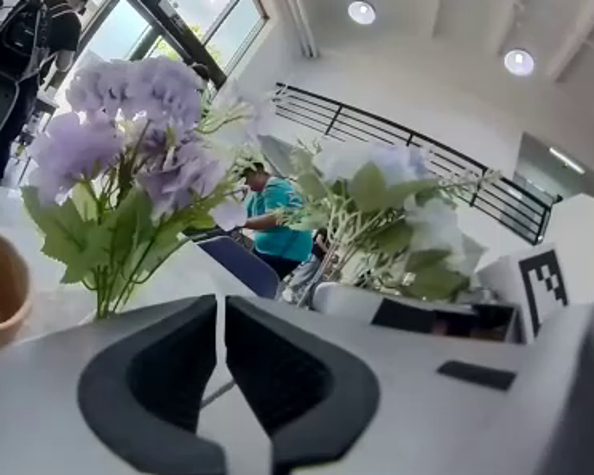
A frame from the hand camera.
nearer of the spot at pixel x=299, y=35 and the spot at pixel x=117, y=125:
the spot at pixel x=117, y=125
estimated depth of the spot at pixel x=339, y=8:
3.80 m
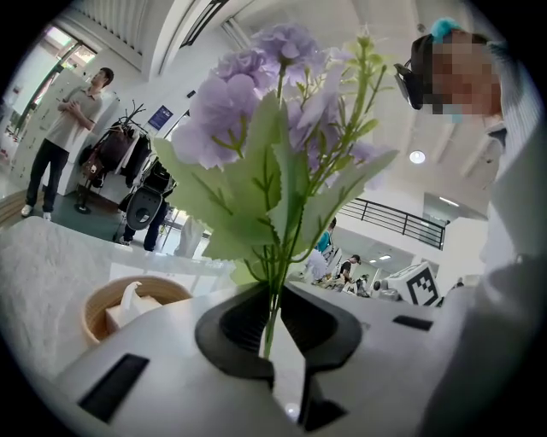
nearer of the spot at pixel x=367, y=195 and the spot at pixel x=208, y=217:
the spot at pixel x=208, y=217
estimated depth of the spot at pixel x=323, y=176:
0.08 m
